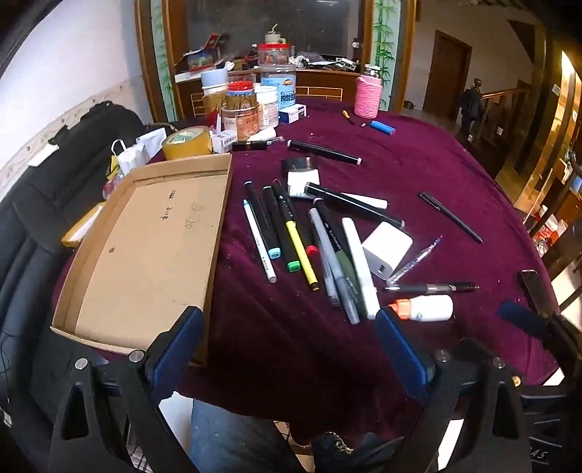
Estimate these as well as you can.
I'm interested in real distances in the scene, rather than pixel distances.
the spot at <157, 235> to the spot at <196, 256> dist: 3.0 inches
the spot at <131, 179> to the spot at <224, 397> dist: 15.1 inches
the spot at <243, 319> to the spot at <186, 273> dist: 3.3 inches
